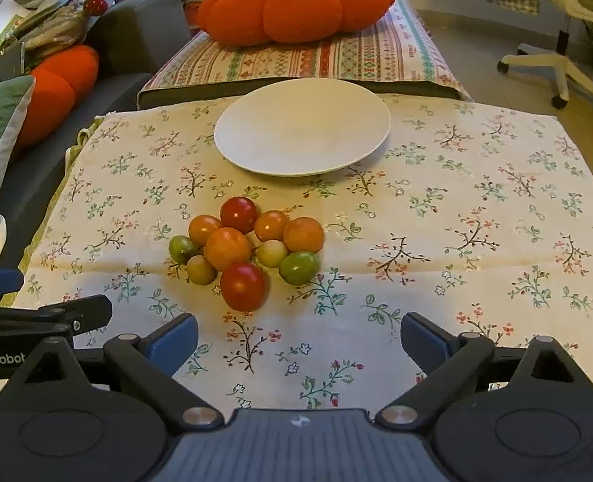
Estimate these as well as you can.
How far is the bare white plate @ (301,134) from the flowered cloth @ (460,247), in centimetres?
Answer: 24.3 cm
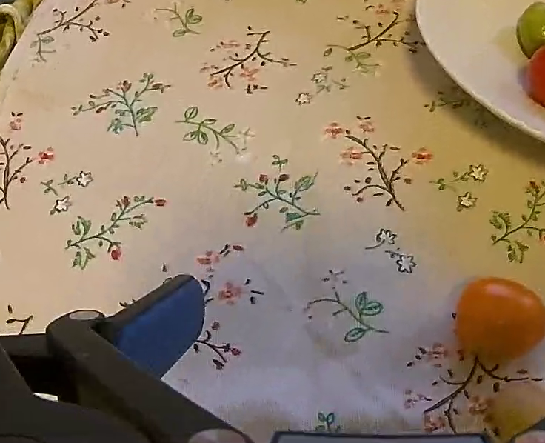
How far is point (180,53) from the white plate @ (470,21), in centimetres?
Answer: 17.6 cm
